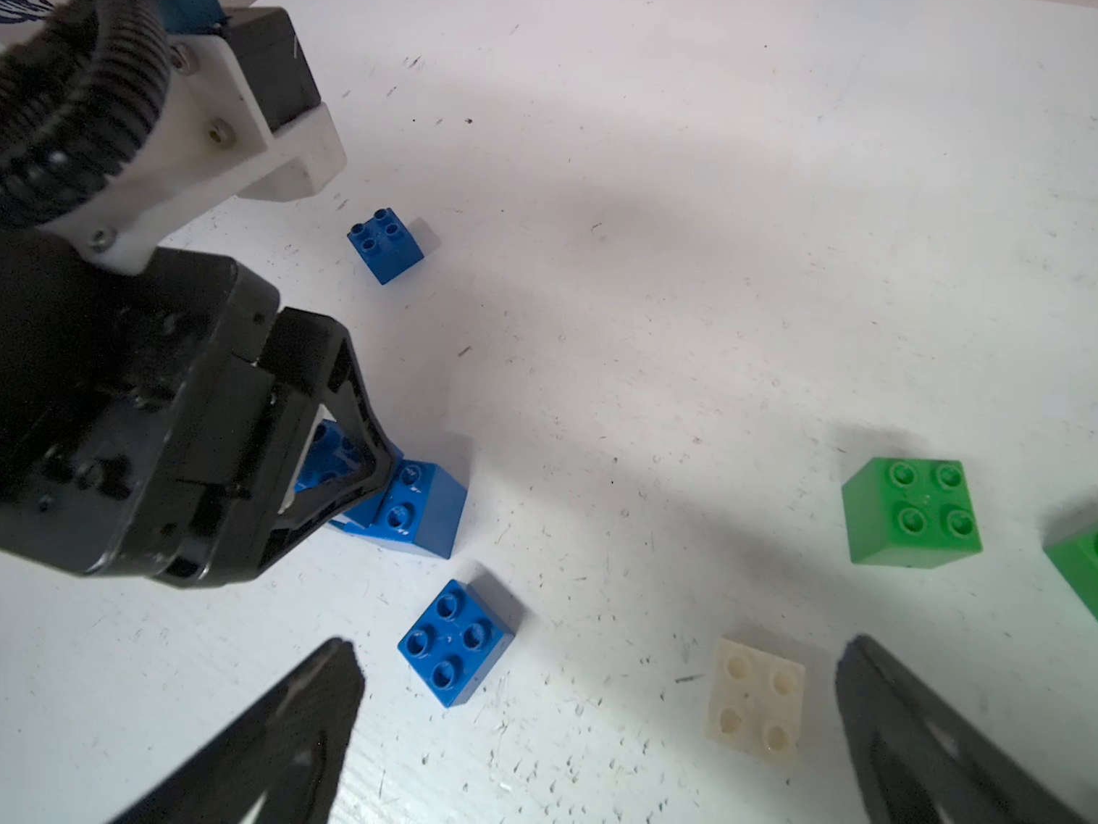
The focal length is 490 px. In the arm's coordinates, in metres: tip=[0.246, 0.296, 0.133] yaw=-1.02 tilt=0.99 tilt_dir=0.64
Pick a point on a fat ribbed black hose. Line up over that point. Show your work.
Fat ribbed black hose: at (21, 151)
Spot straight below the gripper: (640, 674)
Gap right in the image ≈ -0.088 m
Gap up in the image ≈ 0.067 m
Image right, in the arm's axes = (cos(yaw), sin(yaw)) = (cos(-1.02), sin(-1.02)) = (0.523, -0.852)
Image up, in the arm's axes = (-sin(yaw), cos(yaw)) = (0.852, 0.523)
Move = gap right × image right + gap up × image up = -0.088 × (0.523, -0.852) + 0.067 × (0.852, 0.523) = (0.011, 0.110) m
Goal = tip + move = (0.246, 0.296) + (0.011, 0.110) = (0.257, 0.406) m
Distance to move = √(0.011² + 0.110²) = 0.111 m
Lined up to begin with (within 0.02 m)? 0.111 ≥ 0.02, so no
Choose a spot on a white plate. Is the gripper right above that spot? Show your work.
White plate: at (239, 127)
Spot straight below the gripper: (640, 674)
Gap right in the image ≈ -0.102 m
Gap up in the image ≈ 0.126 m
Image right, in the arm's axes = (cos(yaw), sin(yaw)) = (cos(-1.02), sin(-1.02)) = (0.523, -0.852)
Image up, in the arm's axes = (-sin(yaw), cos(yaw)) = (0.852, 0.523)
Move = gap right × image right + gap up × image up = -0.102 × (0.523, -0.852) + 0.126 × (0.852, 0.523) = (0.054, 0.153) m
Goal = tip + move = (0.246, 0.296) + (0.054, 0.153) = (0.300, 0.449) m
Distance to move = √(0.054² + 0.153²) = 0.162 m
Lined up (within 0.02 m)? 0.162 ≥ 0.02, so no
